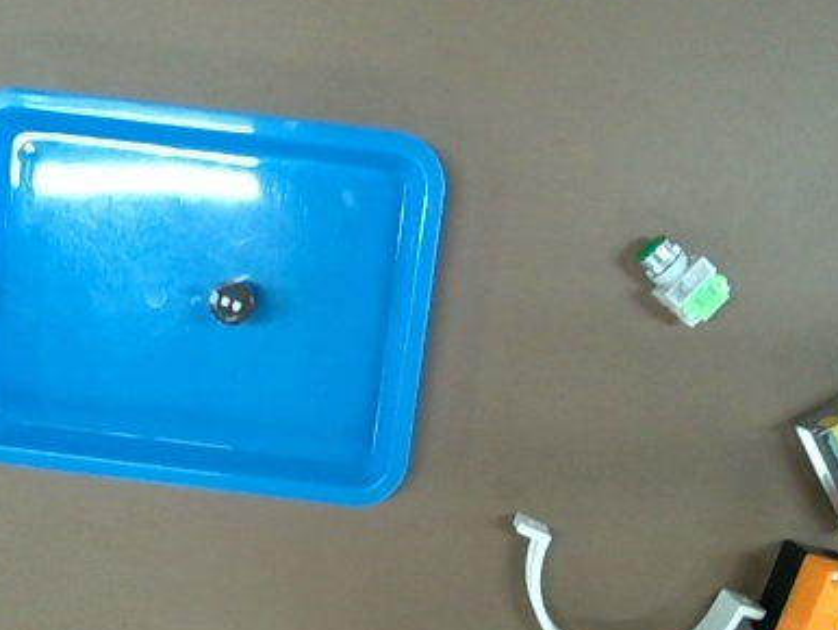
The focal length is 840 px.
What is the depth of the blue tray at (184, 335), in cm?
59.0
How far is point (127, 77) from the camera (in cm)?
58.9
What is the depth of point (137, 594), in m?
0.655
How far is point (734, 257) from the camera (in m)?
0.600
